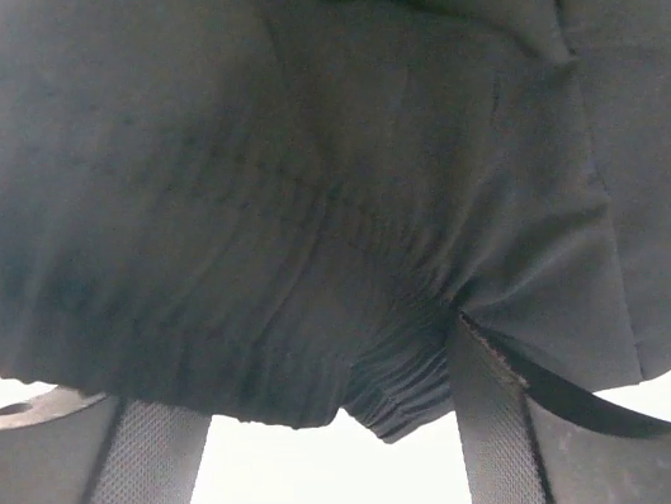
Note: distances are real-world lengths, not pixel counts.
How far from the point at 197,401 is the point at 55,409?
0.070 ft

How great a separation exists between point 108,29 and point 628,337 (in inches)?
5.70

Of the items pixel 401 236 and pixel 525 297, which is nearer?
pixel 401 236

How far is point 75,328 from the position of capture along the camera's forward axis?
0.258 ft

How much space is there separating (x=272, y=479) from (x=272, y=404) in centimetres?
12.4

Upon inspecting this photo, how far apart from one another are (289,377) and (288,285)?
0.060ft

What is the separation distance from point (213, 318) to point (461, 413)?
0.08 meters

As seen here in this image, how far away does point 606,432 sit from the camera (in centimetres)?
6.0

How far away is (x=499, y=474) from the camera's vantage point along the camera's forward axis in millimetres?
97

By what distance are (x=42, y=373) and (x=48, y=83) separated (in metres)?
0.04

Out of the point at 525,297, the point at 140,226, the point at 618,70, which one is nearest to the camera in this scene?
the point at 140,226

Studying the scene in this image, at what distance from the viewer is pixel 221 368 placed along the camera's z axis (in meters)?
0.09

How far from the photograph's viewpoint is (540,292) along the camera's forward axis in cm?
12.9

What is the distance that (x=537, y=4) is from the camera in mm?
97

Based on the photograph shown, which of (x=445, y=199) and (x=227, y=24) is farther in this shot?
(x=445, y=199)

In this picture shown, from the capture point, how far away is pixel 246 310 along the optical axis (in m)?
0.09

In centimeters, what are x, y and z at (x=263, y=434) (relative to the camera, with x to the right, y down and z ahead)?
(-2.7, 6.8, 18.5)

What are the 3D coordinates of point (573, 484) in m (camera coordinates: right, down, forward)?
(0.032, 0.031, 0.064)

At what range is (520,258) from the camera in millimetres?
122

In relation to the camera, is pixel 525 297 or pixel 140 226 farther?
pixel 525 297

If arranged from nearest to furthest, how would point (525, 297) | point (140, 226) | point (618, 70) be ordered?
point (140, 226), point (618, 70), point (525, 297)

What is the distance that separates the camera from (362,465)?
202mm

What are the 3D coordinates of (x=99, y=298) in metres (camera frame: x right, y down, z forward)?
(-0.037, 0.007, 0.079)
